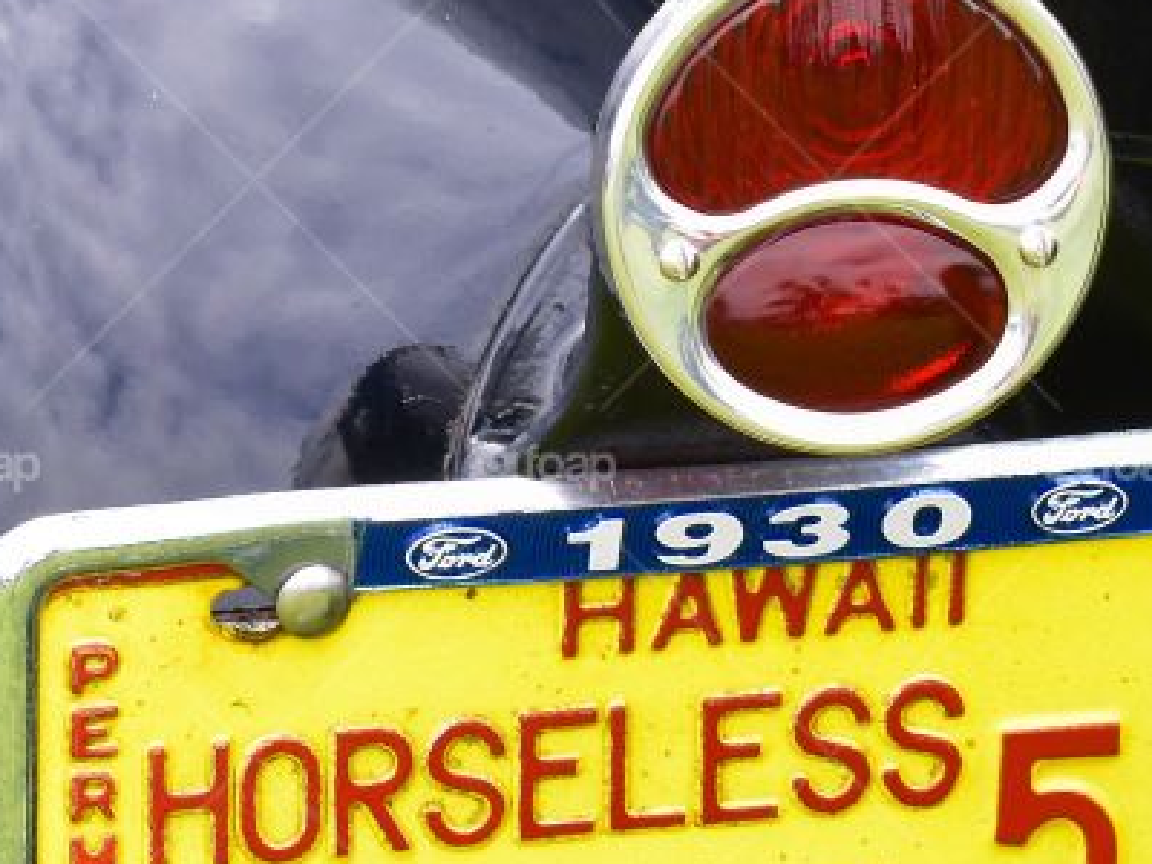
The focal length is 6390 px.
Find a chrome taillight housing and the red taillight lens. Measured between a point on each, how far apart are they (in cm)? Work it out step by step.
Chrome taillight housing: pixel (853, 185), depth ≈ 124.0 cm
Red taillight lens: pixel (856, 96), depth ≈ 124.5 cm
Difference in the image plane ≈ 1.8 cm
Depth difference = 124.5 − 124.0 = 0.5 cm
Straight-line distance = √(difference in the image plane² + depth difference²) = √(1.8² + 0.5²) = 1.9 cm
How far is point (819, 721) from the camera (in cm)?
127.4
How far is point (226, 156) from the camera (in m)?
1.314
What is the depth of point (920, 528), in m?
1.268
